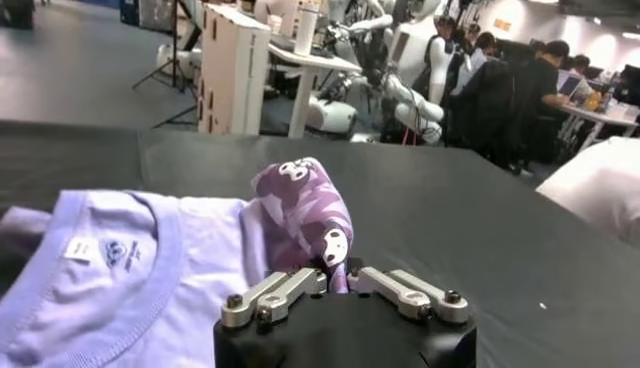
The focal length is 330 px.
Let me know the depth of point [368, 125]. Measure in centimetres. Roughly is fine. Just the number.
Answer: 333
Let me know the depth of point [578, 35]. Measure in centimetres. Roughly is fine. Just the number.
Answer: 374
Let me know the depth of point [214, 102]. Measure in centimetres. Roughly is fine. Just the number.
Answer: 143
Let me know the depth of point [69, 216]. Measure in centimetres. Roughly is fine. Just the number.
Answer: 21
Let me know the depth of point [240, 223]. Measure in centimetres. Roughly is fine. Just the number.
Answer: 27
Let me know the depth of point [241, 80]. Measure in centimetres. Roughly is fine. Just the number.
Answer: 114
